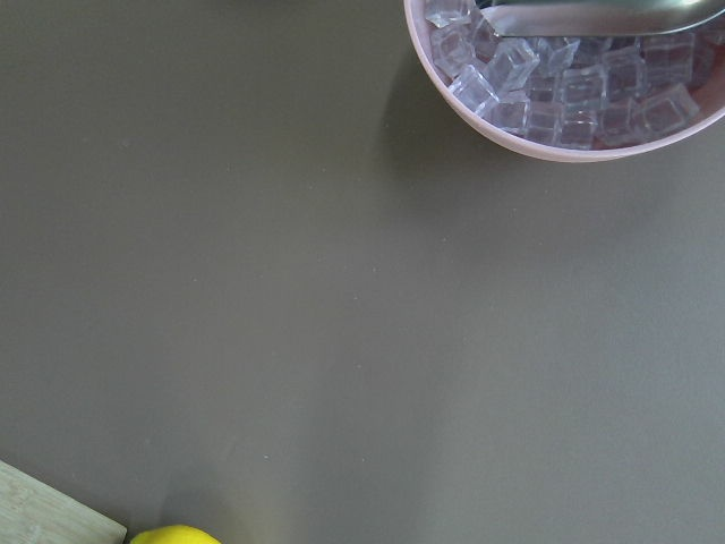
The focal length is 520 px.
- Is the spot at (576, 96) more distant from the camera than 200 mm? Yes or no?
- yes
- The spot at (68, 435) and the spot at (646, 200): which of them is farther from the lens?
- the spot at (68, 435)
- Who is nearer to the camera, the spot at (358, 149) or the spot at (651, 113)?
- the spot at (651, 113)
